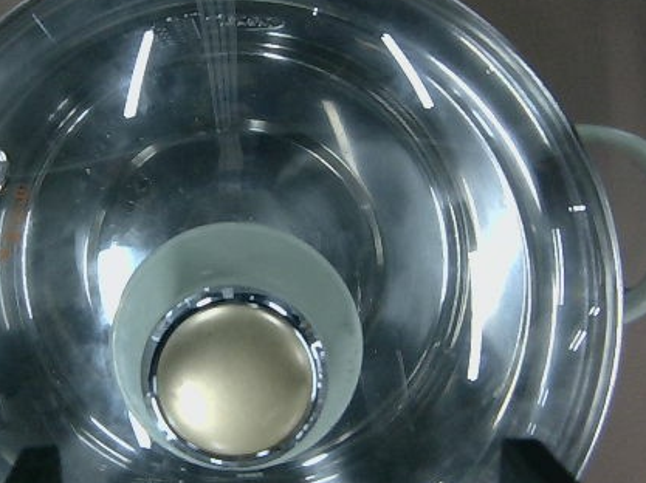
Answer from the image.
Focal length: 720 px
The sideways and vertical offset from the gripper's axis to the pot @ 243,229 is 0.2 inches left and 1.8 inches up.
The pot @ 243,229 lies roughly 2.3 inches from the fingertips.
